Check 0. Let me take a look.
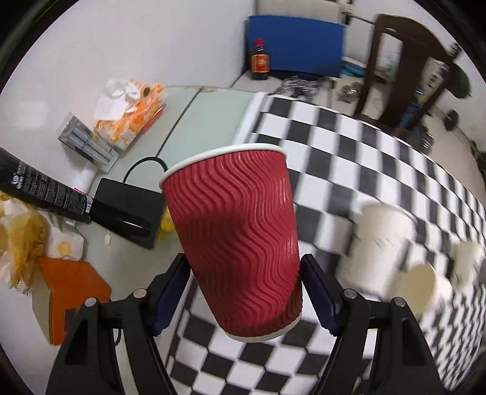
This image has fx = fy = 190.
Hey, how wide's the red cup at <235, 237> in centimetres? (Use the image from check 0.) 5.9
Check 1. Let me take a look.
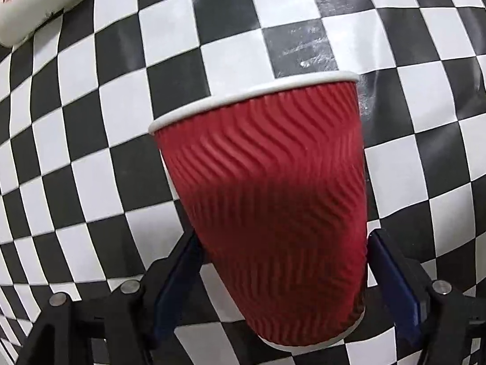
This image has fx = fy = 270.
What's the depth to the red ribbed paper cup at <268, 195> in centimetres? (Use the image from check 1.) 7.4
